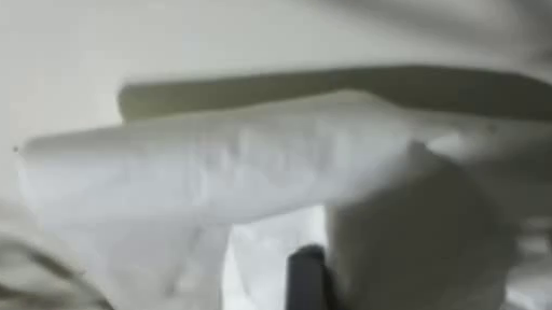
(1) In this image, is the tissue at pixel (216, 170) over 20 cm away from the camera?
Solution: nope
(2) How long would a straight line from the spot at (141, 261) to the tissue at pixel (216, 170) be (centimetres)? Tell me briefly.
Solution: The spot at (141, 261) and the tissue at pixel (216, 170) are 3.5 cm apart.
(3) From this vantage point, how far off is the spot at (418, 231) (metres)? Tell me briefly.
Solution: In camera coordinates, the spot at (418, 231) has a depth of 0.149 m.
